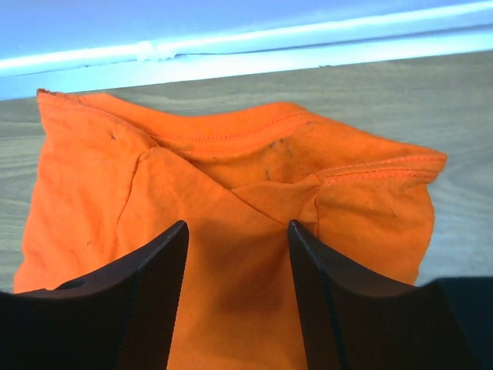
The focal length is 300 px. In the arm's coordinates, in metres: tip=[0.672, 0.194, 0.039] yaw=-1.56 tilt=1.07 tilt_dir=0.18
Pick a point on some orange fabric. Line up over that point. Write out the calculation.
Orange fabric: at (127, 169)
Spot straight below the gripper: (240, 227)
Gap right in the picture ≈ -0.070 m
Gap up in the picture ≈ 0.036 m
Picture right, in the arm's axes = (cos(yaw), sin(yaw)) = (cos(-1.56), sin(-1.56)) = (0.011, -1.000)
Picture up, in the arm's axes = (-sin(yaw), cos(yaw)) = (1.000, 0.011)
Move = gap right × picture right + gap up × picture up = -0.070 × (0.011, -1.000) + 0.036 × (1.000, 0.011) = (0.035, 0.070) m
Goal = tip + move = (0.672, 0.194) + (0.035, 0.070) = (0.707, 0.264) m
Length of the move = √(0.035² + 0.070²) = 0.078 m
Already lined up (within 0.02 m)? 0.078 ≥ 0.02, so no
